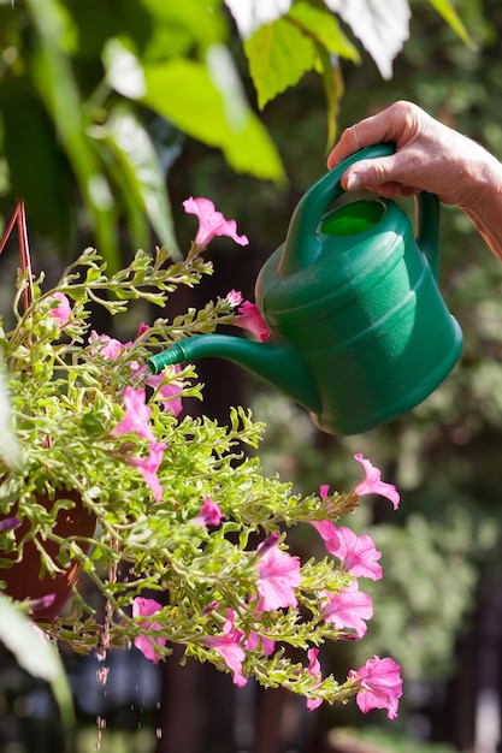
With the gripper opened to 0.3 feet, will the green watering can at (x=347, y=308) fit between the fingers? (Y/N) N.
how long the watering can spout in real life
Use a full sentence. In real life, the watering can spout is about 0.4 feet long.
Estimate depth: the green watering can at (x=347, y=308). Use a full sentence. The camera sees the green watering can at (x=347, y=308) at a depth of 4.2 feet.
